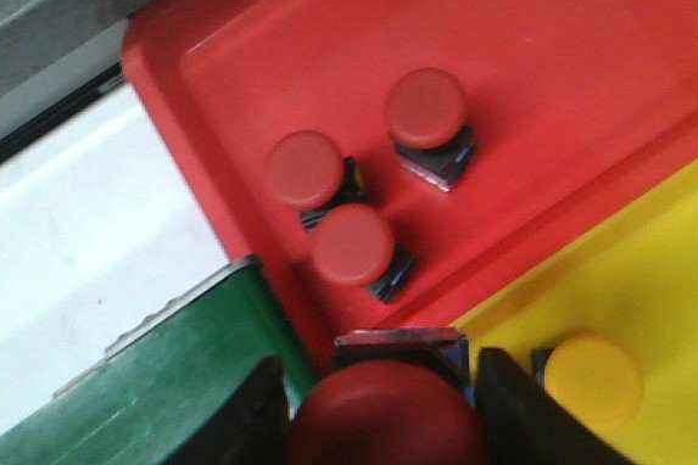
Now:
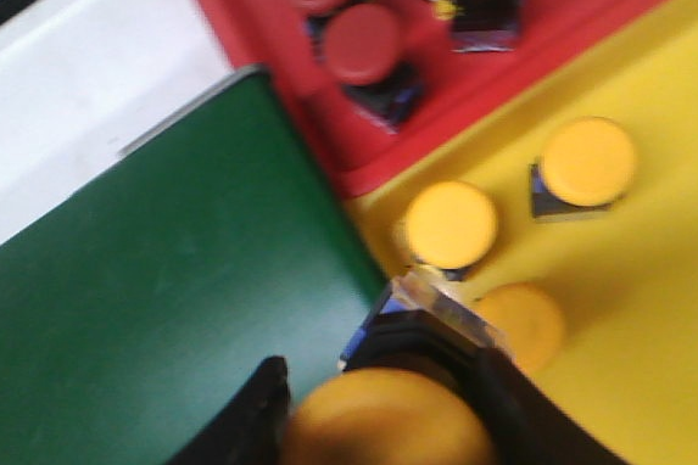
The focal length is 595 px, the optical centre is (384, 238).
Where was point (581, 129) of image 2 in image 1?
[581, 347]
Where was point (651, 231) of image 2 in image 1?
[657, 416]
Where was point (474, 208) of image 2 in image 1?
hidden
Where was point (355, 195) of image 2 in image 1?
hidden
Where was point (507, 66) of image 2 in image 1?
[501, 234]
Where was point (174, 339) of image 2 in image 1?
out of view
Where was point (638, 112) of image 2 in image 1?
[638, 286]
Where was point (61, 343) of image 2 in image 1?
out of view
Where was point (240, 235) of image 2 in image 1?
hidden
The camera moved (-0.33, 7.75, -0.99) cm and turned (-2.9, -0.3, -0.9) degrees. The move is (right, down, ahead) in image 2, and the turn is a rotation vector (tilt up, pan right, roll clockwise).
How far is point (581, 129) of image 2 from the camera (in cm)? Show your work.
Match in image 1: (581, 347)
Lens distortion: small
With the camera's turn undone = (581, 347) rotated by (2.9, 0.3, 0.9) degrees = (581, 319)
Parallax in y = 319 − 129 = 190 px
Pixels from centre = 319 − 238 = 81 px
Depth = (focal length × move down − pixels from centre × move ahead) ÷ parallax = (595 × 7.75 − 81 × (-0.99)) ÷ 190 = (4611.25 − (-80.19)) ÷ 190 = 4691.44 ÷ 190 = 24.7 cm
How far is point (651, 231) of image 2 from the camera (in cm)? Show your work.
Match in image 1: (657, 416)
Lens distortion: small
With the camera's turn undone = (657, 416) rotated by (2.9, 0.3, 0.9) degrees = (654, 388)
Parallax in y = 388 − 231 = 157 px
Pixels from centre = 388 − 238 = 150 px
Depth = (focal length × move down − pixels from centre × move ahead) ÷ parallax = (595 × 7.75 − 150 × (-0.99)) ÷ 157 = (4611.25 − (-148.5)) ÷ 157 = 4759.75 ÷ 157 = 30.3 cm
